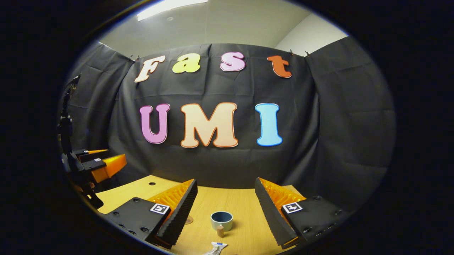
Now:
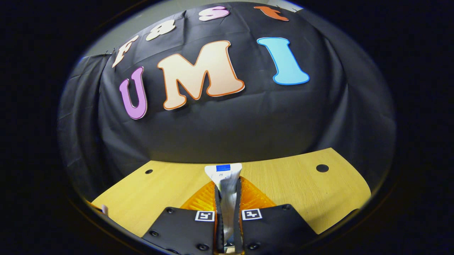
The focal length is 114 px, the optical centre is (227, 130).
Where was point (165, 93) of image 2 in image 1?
[184, 134]
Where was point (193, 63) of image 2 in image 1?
[208, 118]
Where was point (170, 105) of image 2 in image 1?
[185, 144]
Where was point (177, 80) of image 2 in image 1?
[194, 127]
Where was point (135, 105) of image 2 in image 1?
[154, 132]
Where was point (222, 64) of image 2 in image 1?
[227, 125]
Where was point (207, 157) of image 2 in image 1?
[201, 182]
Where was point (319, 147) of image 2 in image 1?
[282, 186]
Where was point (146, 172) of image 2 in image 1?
[149, 183]
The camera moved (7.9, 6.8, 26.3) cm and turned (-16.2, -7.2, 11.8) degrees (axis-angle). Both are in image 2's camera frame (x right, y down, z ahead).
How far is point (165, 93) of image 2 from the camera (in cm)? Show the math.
Same point in image 1: (184, 134)
Lens distortion: too large to triangulate
Depth by eye ≈ 43.7 cm
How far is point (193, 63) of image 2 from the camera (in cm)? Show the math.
Same point in image 1: (208, 118)
Lens distortion: too large to triangulate
Depth by eye ≈ 39.7 cm
